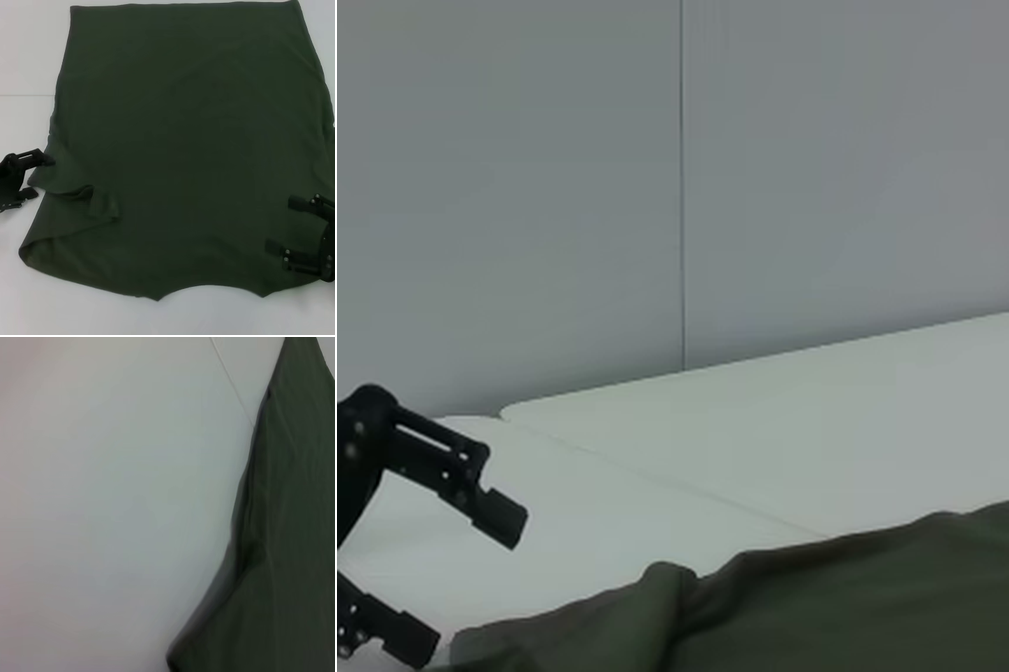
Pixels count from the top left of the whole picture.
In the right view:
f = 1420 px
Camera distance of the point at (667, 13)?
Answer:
It's about 102.3 centimeters away.
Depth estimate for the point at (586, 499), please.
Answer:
76.3 centimeters from the camera.
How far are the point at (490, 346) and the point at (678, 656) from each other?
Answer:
About 47.3 centimeters, straight-line.
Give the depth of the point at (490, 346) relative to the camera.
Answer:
It's roughly 98.2 centimeters from the lens.
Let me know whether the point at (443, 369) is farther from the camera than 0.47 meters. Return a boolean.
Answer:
true
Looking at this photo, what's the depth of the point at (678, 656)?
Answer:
54.1 centimeters or so.
